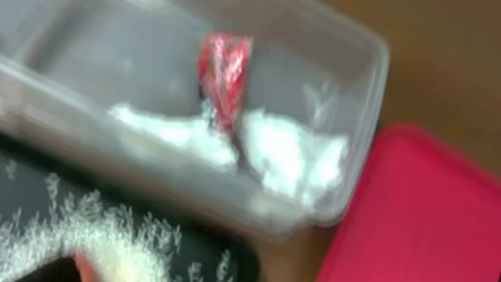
Depth estimate for the shiny red-and-silver wrapper, please. Answer in a sentence. The shiny red-and-silver wrapper sits 429 mm from the camera.
If you measured straight from the shiny red-and-silver wrapper at (223, 73) to the crumpled white tissue at (286, 152) with a ruler, what would you get? Answer in a sentence. The real-world distance between the shiny red-and-silver wrapper and the crumpled white tissue is approximately 110 mm.
What's the grasp width for the shiny red-and-silver wrapper? Answer in a sentence. The shiny red-and-silver wrapper has a width of 47 mm.
